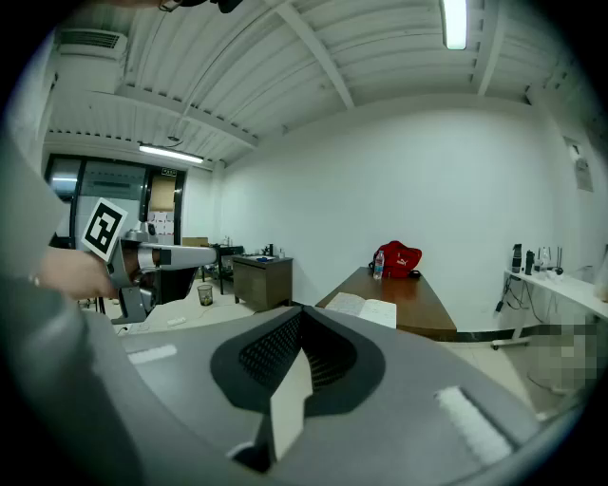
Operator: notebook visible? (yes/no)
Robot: yes
